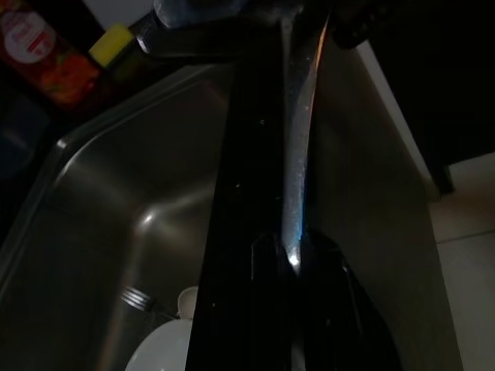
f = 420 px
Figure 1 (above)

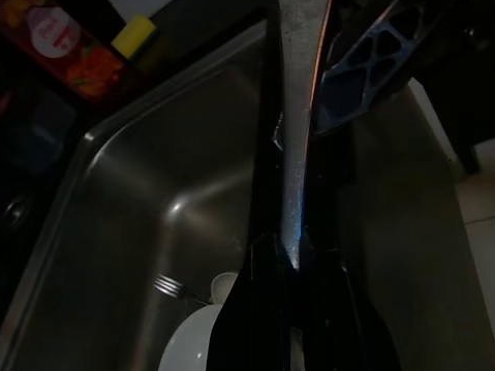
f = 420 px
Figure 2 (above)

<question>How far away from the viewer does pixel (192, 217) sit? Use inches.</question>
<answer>27.6</answer>
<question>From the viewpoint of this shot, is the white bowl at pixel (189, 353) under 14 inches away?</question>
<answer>no</answer>
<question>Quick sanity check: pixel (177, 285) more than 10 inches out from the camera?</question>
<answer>yes</answer>
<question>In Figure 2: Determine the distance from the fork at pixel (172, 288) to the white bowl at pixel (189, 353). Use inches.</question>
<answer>4.6</answer>
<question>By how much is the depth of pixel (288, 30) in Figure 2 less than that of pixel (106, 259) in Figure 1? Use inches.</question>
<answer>21.0</answer>
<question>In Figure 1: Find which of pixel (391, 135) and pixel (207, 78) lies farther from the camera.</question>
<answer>pixel (391, 135)</answer>
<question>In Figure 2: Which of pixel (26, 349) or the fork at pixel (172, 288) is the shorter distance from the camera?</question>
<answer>pixel (26, 349)</answer>
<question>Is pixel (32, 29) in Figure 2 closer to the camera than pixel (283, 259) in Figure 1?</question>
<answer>no</answer>
